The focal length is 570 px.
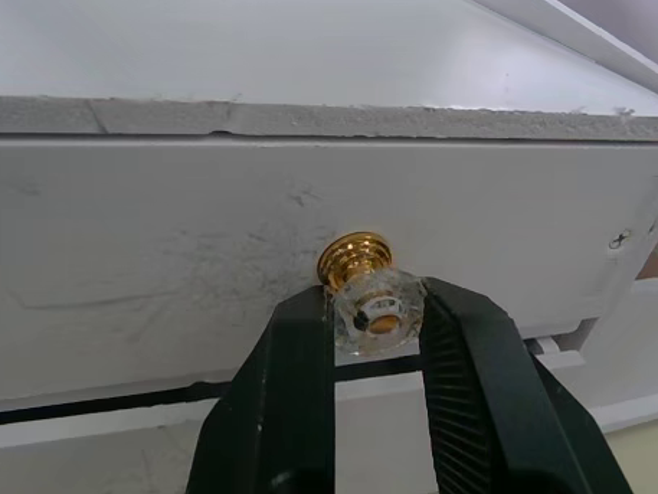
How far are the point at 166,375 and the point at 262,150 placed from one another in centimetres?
4.6

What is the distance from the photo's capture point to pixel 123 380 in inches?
3.88

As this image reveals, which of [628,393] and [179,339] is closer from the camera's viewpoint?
[179,339]

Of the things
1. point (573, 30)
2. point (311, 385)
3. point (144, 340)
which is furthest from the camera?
point (573, 30)

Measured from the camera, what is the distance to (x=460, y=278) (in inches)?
4.37

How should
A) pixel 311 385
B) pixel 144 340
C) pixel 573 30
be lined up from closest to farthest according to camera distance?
pixel 311 385 → pixel 144 340 → pixel 573 30

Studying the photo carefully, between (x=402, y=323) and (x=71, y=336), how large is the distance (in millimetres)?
53

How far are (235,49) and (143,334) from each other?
0.170 ft

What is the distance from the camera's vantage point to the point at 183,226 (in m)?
0.09

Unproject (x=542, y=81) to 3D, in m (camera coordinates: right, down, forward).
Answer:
(0.043, -0.034, 0.115)

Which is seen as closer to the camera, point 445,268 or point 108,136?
point 108,136

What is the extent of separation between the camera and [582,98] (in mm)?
109

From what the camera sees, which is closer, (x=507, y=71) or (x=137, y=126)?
(x=137, y=126)

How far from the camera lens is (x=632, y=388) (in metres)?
0.18

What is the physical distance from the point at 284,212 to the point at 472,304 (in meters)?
0.03

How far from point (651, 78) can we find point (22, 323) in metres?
0.14

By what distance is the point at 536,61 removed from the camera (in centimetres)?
12.8

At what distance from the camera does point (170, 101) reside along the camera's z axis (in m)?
0.08

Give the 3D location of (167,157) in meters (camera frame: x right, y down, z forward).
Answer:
(-0.022, -0.012, 0.078)

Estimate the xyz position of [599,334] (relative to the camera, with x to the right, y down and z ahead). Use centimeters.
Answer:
(7.1, 2.3, 14.9)

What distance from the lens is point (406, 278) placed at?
0.09 m

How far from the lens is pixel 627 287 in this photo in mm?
133

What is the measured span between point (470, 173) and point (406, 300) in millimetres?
25
